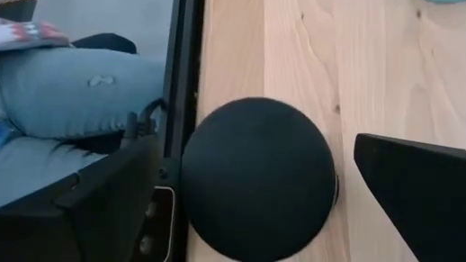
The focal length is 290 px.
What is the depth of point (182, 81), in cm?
21.6
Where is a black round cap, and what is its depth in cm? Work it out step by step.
Position in the image: (259, 180)
Edges: (181, 179), (336, 179)
Size in the image = 336 - 181 = 155 px
Actual size: about 4.6 cm
Depth = focal length * actual size / size in the image = 290 * 4.6 / 155 = 8.6 cm
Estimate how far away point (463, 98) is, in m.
0.156
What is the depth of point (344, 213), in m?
0.160
